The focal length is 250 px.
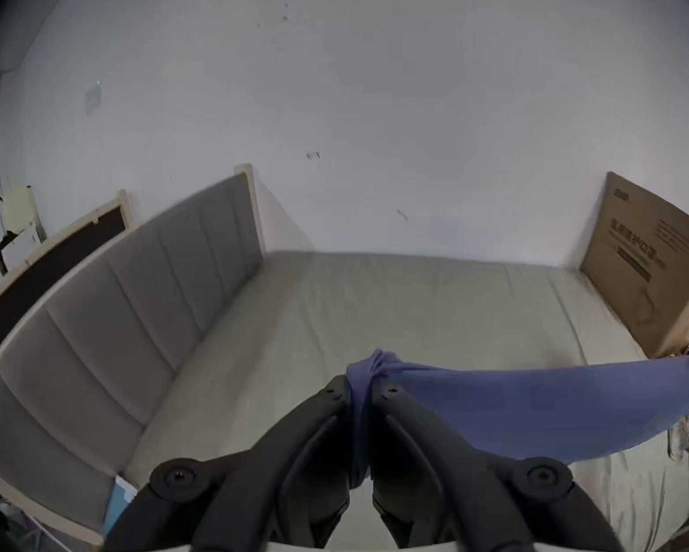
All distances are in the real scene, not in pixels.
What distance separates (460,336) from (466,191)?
52.8cm

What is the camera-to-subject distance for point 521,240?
2.821ft

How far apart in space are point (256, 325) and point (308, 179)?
551 millimetres

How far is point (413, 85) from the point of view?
0.644 m

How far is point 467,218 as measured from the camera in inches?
34.01

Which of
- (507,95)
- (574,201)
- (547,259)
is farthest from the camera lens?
(547,259)

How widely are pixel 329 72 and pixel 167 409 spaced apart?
1075 mm

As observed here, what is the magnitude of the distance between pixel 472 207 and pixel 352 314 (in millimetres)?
598

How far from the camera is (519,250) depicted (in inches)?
34.89

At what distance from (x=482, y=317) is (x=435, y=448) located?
716 mm

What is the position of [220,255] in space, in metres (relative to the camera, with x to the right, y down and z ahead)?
(-0.391, -0.063, 0.729)

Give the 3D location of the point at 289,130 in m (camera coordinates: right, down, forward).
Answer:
(-0.202, -0.518, 0.793)

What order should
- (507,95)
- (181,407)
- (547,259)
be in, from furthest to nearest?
(547,259) > (507,95) > (181,407)

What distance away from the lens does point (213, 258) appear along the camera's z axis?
2.292 feet

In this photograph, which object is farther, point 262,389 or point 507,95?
point 507,95

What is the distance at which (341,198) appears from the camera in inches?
35.76

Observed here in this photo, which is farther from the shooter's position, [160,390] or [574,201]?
[574,201]

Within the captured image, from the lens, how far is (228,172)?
35.79 inches

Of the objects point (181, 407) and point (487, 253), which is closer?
point (181, 407)

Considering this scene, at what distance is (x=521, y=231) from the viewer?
2.766 feet

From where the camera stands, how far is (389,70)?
0.630m

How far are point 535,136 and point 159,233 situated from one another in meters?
1.199

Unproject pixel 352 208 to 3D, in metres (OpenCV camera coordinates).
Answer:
(0.028, -0.253, 0.925)
